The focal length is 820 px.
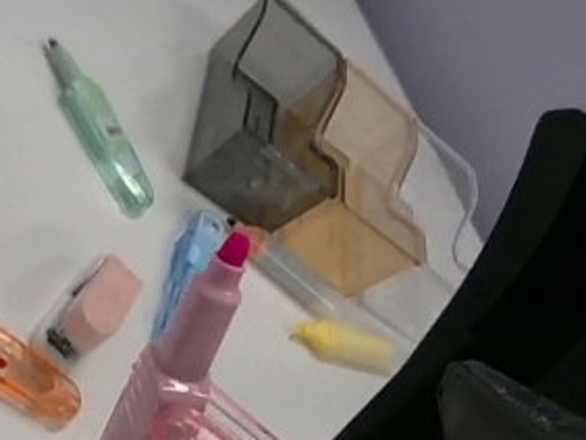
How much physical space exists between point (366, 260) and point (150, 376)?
0.408 metres

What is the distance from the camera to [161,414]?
15.4 centimetres

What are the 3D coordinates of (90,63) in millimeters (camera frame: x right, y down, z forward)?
(-127, -97, 508)

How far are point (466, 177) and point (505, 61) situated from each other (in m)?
0.121

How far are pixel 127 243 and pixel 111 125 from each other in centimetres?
7.2

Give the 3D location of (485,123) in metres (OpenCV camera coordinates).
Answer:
(0.196, -0.097, 0.864)

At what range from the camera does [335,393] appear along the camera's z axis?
0.525m

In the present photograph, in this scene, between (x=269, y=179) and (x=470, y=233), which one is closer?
(x=269, y=179)

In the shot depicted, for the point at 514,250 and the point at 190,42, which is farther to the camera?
the point at 190,42

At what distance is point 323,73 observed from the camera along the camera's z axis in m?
0.621

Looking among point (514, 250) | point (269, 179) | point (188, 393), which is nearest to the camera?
point (188, 393)

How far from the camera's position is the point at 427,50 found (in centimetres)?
89.8

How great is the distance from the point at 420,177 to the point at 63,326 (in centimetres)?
48.2

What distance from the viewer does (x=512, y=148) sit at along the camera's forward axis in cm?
84.9

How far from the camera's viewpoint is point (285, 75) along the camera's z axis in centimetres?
62.5

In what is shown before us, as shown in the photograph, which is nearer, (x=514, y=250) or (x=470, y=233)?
(x=514, y=250)

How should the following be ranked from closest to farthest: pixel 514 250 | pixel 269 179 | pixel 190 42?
pixel 514 250, pixel 269 179, pixel 190 42

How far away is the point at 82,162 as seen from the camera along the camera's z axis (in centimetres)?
45.7

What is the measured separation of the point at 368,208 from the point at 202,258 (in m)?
0.166

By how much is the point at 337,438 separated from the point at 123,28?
41.0 cm

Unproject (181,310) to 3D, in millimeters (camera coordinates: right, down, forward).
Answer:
(-21, 17, 153)

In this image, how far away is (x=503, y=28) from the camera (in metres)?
0.848

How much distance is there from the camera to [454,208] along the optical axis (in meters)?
0.801
